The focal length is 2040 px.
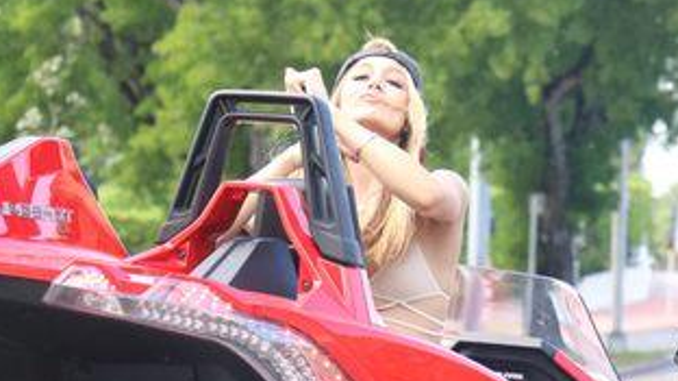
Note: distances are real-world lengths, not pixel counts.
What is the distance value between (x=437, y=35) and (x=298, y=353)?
897 inches

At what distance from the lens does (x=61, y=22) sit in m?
29.9

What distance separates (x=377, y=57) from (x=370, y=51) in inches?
1.2

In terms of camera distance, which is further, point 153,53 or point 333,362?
point 153,53

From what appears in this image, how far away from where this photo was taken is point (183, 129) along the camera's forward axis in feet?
89.1

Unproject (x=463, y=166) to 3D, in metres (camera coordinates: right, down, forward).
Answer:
(2.40, -0.46, 39.26)

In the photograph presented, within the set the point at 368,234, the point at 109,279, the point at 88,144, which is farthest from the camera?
the point at 88,144

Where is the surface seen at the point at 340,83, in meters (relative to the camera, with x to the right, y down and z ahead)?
(0.00, -0.25, 4.71)

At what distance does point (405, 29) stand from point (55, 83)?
6491mm

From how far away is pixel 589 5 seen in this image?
99.5 feet

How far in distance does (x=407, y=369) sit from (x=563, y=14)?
24.3 meters

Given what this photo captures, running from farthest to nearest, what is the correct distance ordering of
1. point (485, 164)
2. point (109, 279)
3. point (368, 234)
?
1. point (485, 164)
2. point (368, 234)
3. point (109, 279)

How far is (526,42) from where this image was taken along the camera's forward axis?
27.3 m

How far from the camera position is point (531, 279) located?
4693 mm

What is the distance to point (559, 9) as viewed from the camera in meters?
27.2

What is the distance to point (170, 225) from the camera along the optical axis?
3828 millimetres

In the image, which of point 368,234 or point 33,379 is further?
point 368,234

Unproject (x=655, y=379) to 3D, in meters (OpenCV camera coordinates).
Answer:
(4.39, 2.62, 28.28)

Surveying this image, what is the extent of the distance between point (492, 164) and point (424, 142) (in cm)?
3264

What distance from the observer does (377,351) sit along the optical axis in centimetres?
347

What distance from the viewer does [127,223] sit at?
33983mm

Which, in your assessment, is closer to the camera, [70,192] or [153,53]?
[70,192]

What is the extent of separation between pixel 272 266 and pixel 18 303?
442mm
